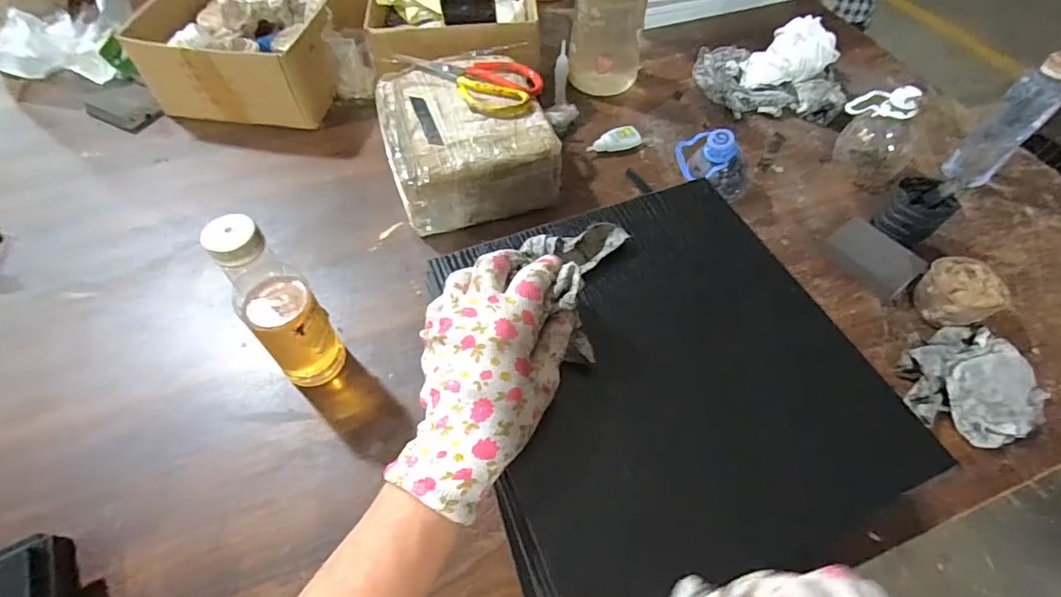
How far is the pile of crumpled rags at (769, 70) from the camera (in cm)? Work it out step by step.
Edge pixels: (694, 82), (840, 83)
True size ≈ 23.4 cm
Size in the image = √((840 - 694)² + (83 - 82)²) = 146 px
Focal length ≈ 520 px
Distance from the camera = focal length · true size / size in the image = 520 · 23.4 / 146 = 83.3 cm
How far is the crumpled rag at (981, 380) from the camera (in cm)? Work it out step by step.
Edge pixels: (903, 397), (1047, 397)
True size ≈ 15.0 cm
Size in the image = 1047 - 903 = 144 px
Distance from the camera = focal length · true size / size in the image = 520 · 15.0 / 144 = 54.2 cm
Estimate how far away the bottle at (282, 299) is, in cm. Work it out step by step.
Edge pixels: (208, 222), (335, 378)
True size ≈ 18.7 cm
Size in the image = √((335 - 208)² + (378 - 222)²) = 201 px
Distance from the camera = focal length · true size / size in the image = 520 · 18.7 / 201 = 48.4 cm
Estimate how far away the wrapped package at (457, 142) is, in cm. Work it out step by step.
Edge pixels: (385, 152), (562, 152)
True size ≈ 23.8 cm
Size in the image = 562 - 385 = 177 px
Distance from the camera = focal length · true size / size in the image = 520 · 23.8 / 177 = 69.9 cm
